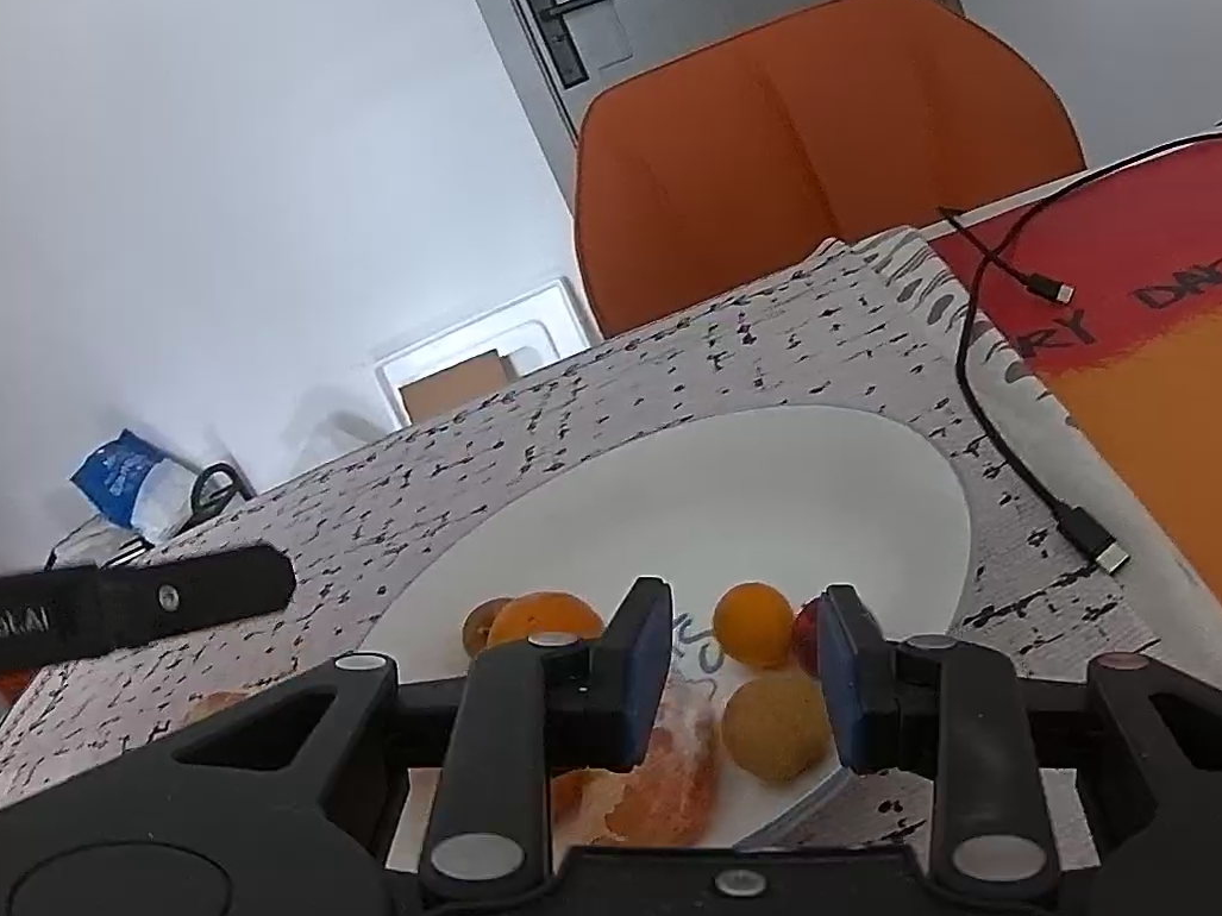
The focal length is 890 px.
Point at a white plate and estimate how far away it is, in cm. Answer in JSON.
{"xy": [797, 497], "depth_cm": 29.3}
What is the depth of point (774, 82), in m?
0.83
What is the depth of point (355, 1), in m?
1.54
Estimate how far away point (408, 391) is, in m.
1.81
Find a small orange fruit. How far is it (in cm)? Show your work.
Position in the image: (751, 615)
Endpoints: (713, 625), (793, 625)
Span in the image = 793 − 713 = 80 px
Physical span ≈ 2.3 cm
Depth = focal length × physical span / span in the image = 890 × 2.3 / 80 = 25.6 cm
